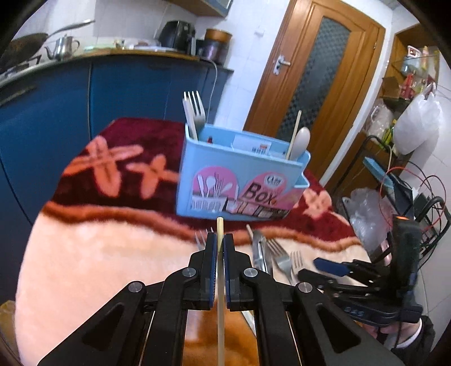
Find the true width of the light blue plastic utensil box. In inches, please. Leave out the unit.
4.9

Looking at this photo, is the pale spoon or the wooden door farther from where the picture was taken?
wooden door

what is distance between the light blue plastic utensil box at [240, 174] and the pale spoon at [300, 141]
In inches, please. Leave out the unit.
5.2

